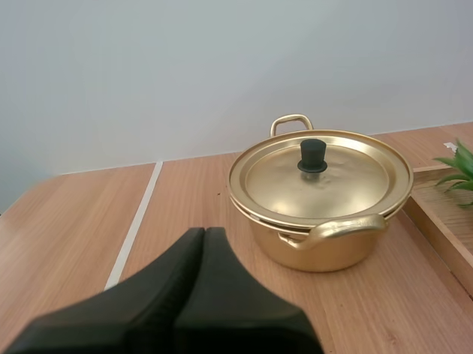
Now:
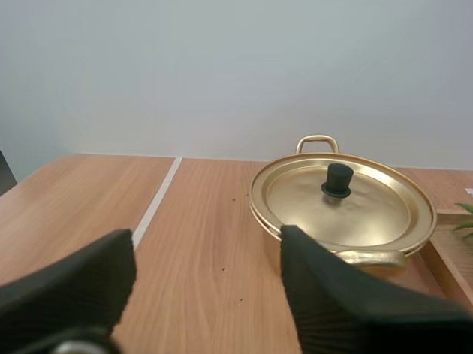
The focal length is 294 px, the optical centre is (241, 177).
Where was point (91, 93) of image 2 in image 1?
[58, 112]
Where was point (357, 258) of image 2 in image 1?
[336, 228]
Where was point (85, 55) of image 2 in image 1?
[44, 74]
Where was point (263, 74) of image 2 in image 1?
[227, 64]
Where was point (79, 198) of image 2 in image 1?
[64, 219]
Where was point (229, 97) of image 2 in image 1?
[197, 92]
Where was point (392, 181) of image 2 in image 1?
[366, 147]
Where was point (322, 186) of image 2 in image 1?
[298, 164]
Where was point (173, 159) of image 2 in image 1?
[153, 164]
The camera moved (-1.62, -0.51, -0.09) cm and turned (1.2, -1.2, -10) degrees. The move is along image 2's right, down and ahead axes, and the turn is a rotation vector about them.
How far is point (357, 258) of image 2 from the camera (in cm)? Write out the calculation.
Same point in image 1: (336, 228)
Lens distortion: small
Without the rotation = (336, 228) rotated by (-1.2, 1.2, 10) degrees = (332, 251)
Disparity in x = 332 - 357 = -25 px
Pixels from centre = 332 - 241 = 91 px
Depth = (focal length · move right - pixels from centre · move ahead) / disparity = (294 · (-1.62) - 91 · (-0.09)) / (-25) = (-476.28 - (-8.19)) / (-25) = -468.09 / (-25) = 18.7 cm
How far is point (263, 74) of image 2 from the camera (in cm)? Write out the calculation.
Same point in image 1: (227, 64)
Lens distortion: small
Without the rotation = (227, 64) rotated by (-1.2, 1.2, 10) degrees = (252, 71)
Disparity in x = 252 - 263 = -11 px
Pixels from centre = 252 - 241 = 11 px
Depth = (focal length · move right - pixels from centre · move ahead) / disparity = (294 · (-1.62) - 11 · (-0.09)) / (-11) = (-476.28 - (-0.99)) / (-11) = -475.29 / (-11) = 43.2 cm
